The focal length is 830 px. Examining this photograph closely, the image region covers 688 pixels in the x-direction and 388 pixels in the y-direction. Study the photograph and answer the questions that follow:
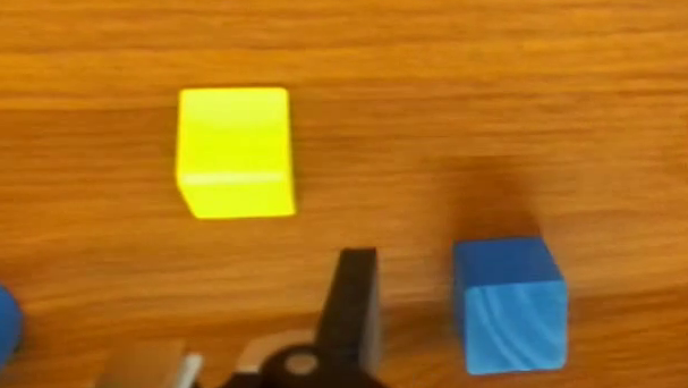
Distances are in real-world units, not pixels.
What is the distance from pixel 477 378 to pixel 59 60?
0.162 meters

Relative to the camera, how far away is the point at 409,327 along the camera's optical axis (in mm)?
272

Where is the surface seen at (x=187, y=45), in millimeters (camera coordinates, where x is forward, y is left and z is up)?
(238, 42, 41)

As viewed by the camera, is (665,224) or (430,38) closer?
(430,38)

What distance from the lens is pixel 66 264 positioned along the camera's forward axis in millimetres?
264

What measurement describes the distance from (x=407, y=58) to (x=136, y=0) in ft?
0.245

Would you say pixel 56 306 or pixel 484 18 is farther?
pixel 56 306

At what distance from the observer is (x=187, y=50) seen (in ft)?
0.783

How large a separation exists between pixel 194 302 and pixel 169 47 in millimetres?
80

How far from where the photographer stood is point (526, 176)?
9.90 inches

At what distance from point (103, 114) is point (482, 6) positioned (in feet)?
0.364

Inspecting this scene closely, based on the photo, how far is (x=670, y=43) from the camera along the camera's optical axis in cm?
23.5

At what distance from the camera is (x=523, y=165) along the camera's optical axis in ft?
0.820

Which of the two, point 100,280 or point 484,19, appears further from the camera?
point 100,280

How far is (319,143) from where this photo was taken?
0.815 ft

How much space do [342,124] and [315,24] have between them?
0.098ft

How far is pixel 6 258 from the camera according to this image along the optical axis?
26.3 cm

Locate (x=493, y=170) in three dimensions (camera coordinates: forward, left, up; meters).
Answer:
(0.251, -0.046, 0.007)

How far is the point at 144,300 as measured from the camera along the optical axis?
10.56 inches

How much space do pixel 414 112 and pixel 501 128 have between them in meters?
0.027

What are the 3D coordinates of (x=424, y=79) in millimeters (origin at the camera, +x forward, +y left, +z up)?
(241, -24, 33)
